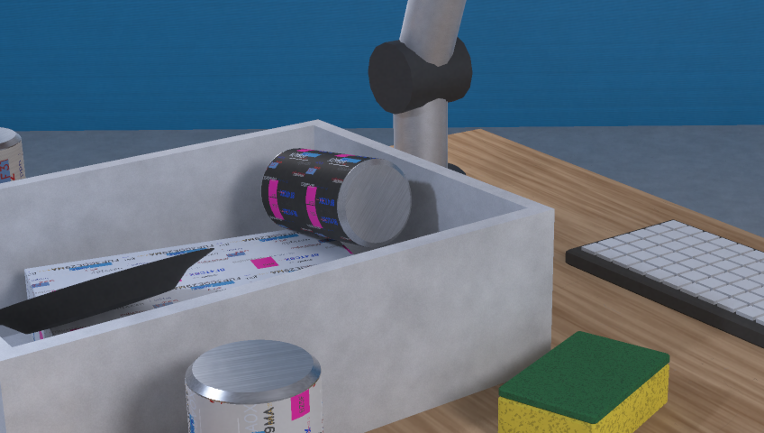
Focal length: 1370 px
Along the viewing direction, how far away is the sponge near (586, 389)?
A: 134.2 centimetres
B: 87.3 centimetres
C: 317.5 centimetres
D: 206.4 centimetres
B
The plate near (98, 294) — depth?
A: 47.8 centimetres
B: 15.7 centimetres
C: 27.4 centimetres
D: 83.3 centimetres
D
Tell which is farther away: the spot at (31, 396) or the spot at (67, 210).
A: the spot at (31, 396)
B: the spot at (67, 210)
B
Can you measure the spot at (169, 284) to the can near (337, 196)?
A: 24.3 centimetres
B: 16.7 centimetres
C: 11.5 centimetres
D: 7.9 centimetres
B
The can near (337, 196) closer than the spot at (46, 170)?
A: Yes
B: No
A
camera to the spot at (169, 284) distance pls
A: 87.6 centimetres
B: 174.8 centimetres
A
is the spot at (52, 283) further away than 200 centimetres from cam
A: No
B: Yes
A
